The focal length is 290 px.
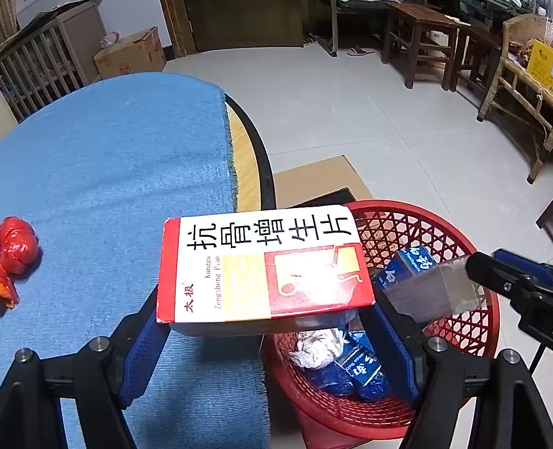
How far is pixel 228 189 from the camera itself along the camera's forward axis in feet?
0.853

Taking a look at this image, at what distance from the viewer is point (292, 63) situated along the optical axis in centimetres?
176.4

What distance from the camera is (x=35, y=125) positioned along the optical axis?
447 millimetres

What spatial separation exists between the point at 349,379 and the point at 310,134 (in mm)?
1157

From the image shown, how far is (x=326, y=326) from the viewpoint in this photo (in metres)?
0.111

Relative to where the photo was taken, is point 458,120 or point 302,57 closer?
point 458,120

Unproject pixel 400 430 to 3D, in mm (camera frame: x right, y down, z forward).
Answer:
(99, 161, 163)

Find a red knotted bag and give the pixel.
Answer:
(14,251)

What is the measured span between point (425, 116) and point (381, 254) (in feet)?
4.312

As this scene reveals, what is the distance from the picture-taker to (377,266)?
1.163 ft

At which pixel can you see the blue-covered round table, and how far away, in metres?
(104,154), 0.323 metres

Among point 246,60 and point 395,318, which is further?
point 246,60

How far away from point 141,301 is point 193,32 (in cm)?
255.1

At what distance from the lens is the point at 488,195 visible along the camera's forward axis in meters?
0.963

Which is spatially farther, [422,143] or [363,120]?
[363,120]

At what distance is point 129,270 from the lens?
21.8 centimetres

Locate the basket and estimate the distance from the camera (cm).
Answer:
[428,214], 28.4 cm

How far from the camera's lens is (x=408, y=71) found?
4.584 ft

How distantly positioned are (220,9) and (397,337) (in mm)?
2507

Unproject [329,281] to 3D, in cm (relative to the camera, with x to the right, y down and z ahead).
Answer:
(1.9, 2.1, 10.0)
